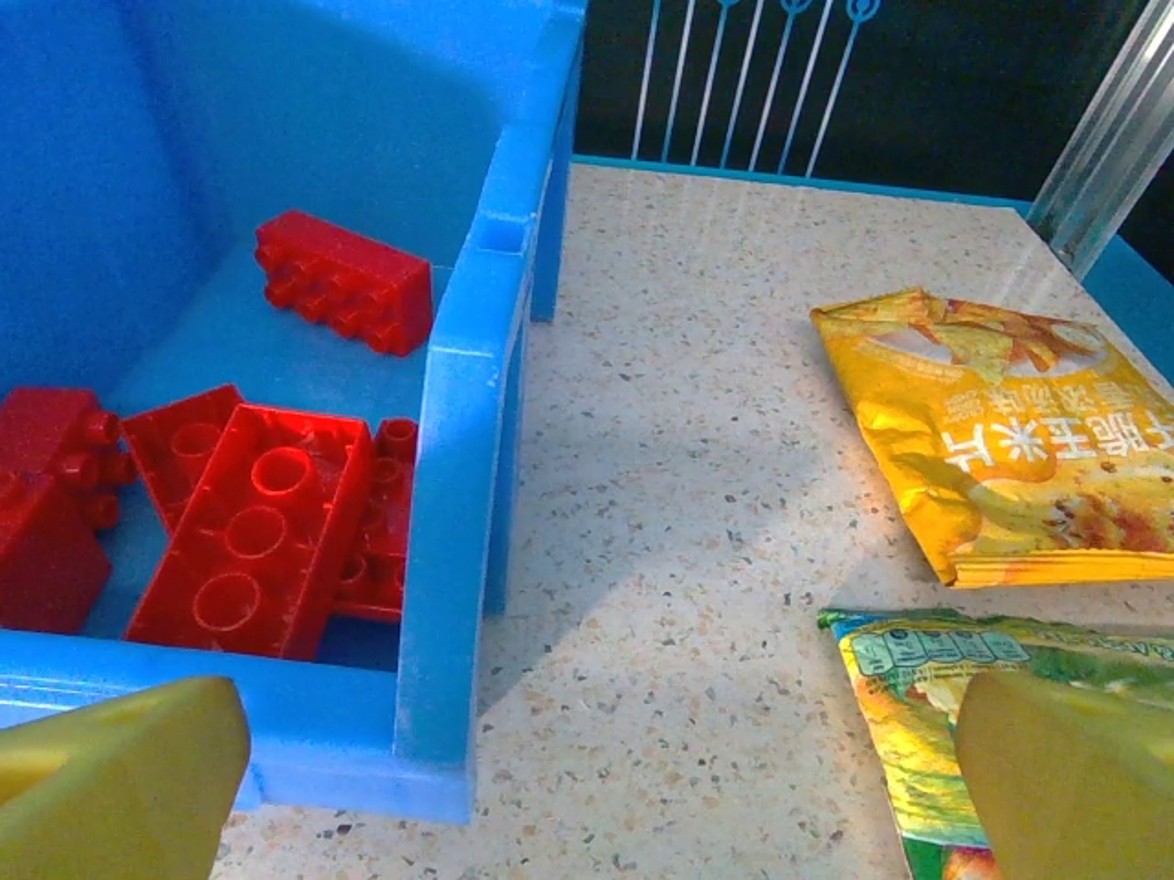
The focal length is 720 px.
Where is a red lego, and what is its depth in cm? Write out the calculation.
Pixel: (349, 283)
Edge pixels: (327, 321), (361, 236)
Apparent size = sqrt((361 - 327)**2 + (321 - 236)**2) = 92 px
True size ~ 3.4 cm
Depth = focal length * true size / apparent size = 720 * 3.4 / 92 = 26.6 cm
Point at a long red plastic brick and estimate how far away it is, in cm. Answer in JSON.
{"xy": [55, 569], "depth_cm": 16.8}
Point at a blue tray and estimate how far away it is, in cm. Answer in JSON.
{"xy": [169, 123], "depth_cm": 25.0}
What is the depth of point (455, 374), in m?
0.101
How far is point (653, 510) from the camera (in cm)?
23.0
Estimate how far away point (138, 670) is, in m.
0.119
